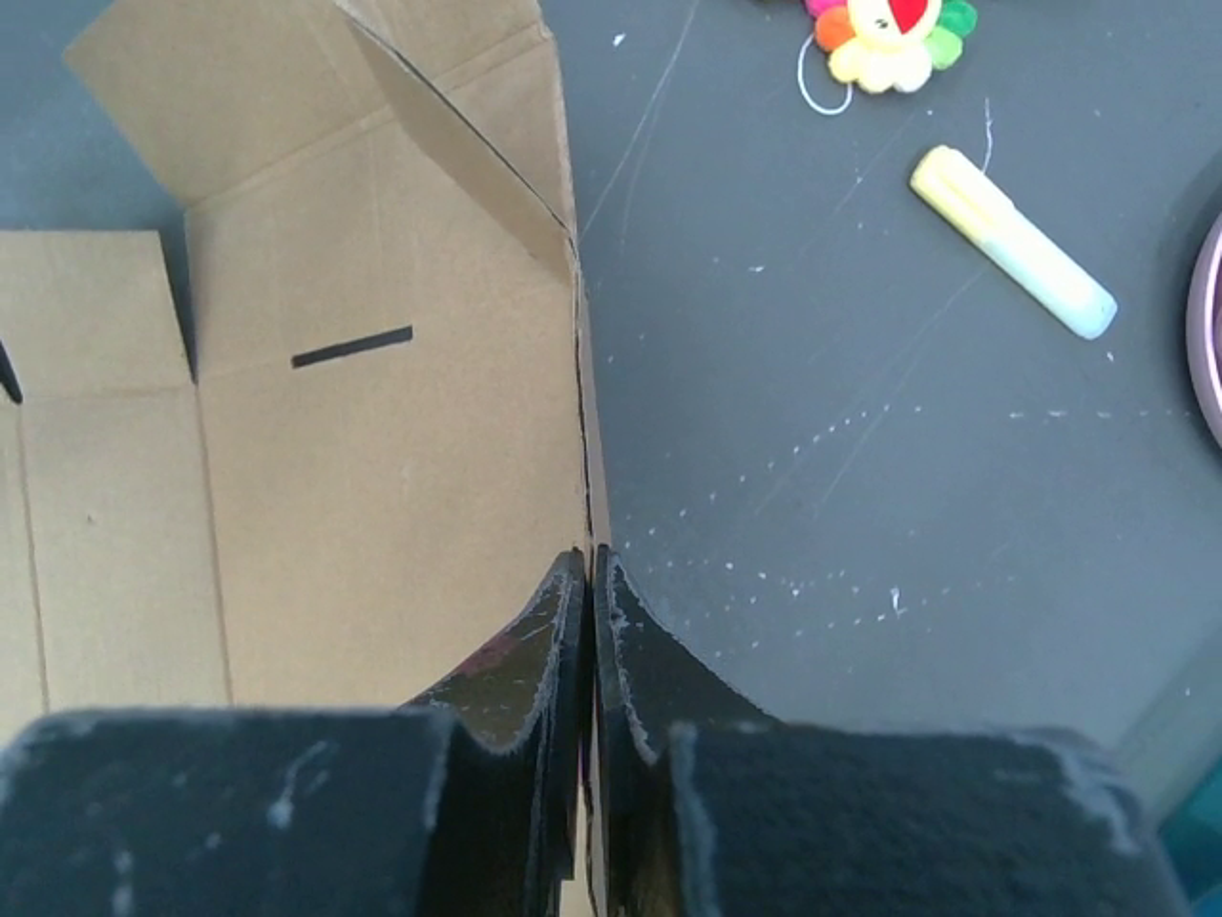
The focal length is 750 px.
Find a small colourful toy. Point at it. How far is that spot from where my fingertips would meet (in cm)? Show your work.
Where the fingertips would meet: pixel (592, 566), depth ≈ 14.9 cm
Small colourful toy: pixel (884, 46), depth ≈ 32.2 cm
Forward = object depth − fingertip depth = 32.2 − 14.9 = 17.3 cm
Right of the fingertips ≈ 12.3 cm
Down from the fingertips ≈ -20.2 cm
Distance = √(forward² + right² + down²) = √(17.3² + 12.3² + (-20.2)²) = 29.3 cm
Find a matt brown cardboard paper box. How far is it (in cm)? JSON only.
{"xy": [308, 526], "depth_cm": 24.1}
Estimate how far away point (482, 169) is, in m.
0.191
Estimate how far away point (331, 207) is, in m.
0.230
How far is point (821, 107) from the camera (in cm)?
33.3
